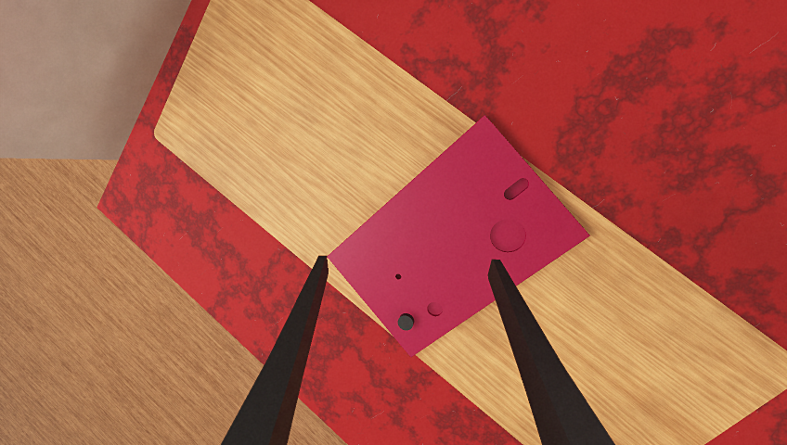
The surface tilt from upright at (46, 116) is 0 deg.
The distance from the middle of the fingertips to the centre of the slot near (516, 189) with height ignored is 3 in.
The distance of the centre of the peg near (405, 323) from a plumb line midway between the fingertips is 5 in.
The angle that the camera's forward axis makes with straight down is 17 deg.
